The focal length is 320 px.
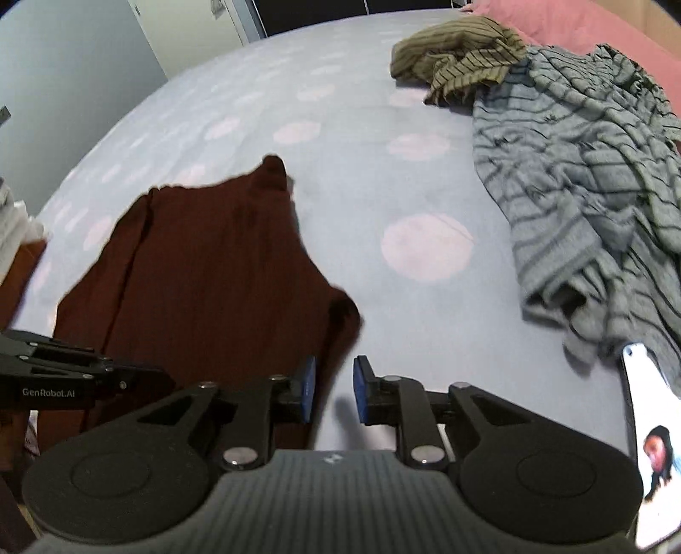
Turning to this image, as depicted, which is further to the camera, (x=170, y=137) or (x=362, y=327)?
(x=170, y=137)

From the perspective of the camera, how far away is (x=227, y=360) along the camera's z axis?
222 millimetres

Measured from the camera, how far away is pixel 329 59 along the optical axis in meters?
0.64

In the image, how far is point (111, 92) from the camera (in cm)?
154.2

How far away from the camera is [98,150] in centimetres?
82.8

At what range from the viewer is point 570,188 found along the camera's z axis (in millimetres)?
208

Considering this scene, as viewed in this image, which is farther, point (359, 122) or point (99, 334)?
point (359, 122)

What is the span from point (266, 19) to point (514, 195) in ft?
8.30

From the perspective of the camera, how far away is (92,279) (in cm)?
32.7

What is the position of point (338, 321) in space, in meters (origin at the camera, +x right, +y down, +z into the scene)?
(0.001, 0.023, 0.218)

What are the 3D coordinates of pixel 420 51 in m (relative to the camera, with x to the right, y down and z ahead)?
(0.122, -0.345, 0.360)

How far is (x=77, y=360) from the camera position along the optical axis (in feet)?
0.57

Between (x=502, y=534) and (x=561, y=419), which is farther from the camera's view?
(x=561, y=419)

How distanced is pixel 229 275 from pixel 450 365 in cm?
19.2

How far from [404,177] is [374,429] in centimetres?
23.2

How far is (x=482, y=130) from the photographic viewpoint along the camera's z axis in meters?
0.29

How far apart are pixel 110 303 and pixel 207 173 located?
0.23 m

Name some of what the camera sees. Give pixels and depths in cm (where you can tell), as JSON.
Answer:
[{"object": "crumpled olive striped garment", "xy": [459, 55], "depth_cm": 32.6}, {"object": "pink pillow", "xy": [574, 21]}, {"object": "heaped grey striped garment", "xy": [596, 191], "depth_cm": 21.2}, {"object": "bed sheet", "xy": [383, 170], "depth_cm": 31.2}, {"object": "phone", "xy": [651, 447]}]
